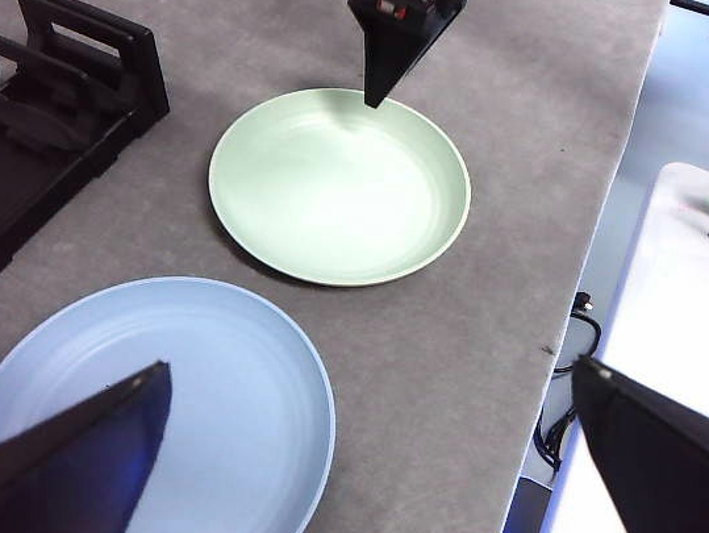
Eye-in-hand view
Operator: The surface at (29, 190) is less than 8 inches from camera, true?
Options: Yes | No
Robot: No
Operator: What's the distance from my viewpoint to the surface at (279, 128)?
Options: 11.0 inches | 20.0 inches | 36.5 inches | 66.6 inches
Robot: 20.0 inches
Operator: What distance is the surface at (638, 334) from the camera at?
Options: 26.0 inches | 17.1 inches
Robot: 17.1 inches
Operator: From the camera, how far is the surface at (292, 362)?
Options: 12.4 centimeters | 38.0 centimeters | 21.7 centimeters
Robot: 38.0 centimeters
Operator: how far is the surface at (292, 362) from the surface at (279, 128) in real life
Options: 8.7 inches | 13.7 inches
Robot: 8.7 inches
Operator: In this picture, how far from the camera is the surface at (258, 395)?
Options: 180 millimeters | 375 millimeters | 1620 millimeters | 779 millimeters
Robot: 375 millimeters
